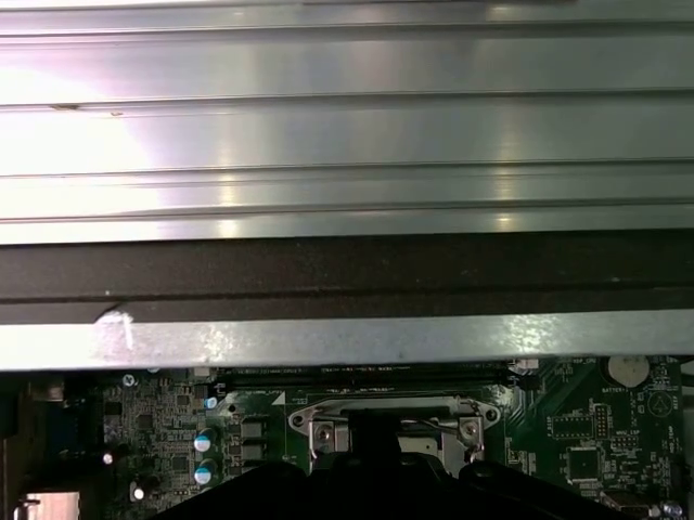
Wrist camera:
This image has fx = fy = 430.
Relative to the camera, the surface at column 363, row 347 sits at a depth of 6.2 cm.
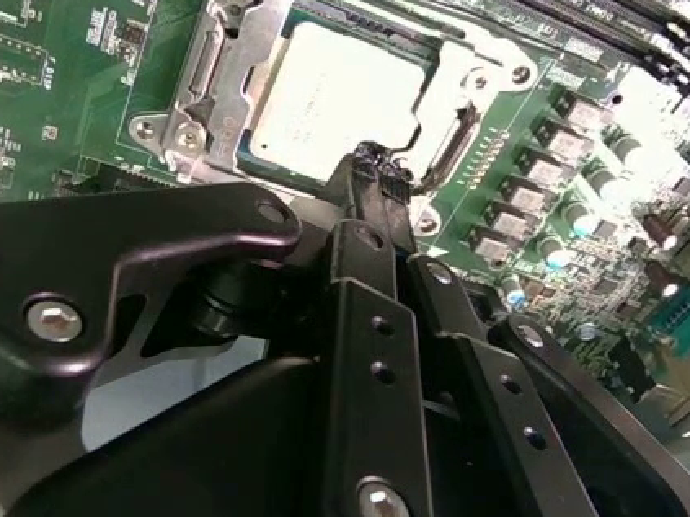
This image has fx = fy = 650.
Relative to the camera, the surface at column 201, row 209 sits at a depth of 10.0 cm.
